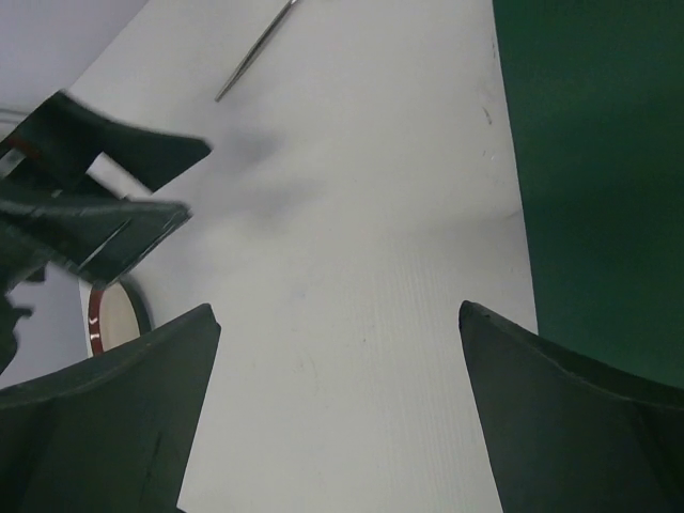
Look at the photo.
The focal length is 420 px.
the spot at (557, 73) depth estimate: 24.3 cm
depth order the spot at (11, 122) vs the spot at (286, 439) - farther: the spot at (11, 122)
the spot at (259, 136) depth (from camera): 42.2 cm
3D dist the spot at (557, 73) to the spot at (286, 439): 40.0 cm
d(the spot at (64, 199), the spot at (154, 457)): 22.5 cm
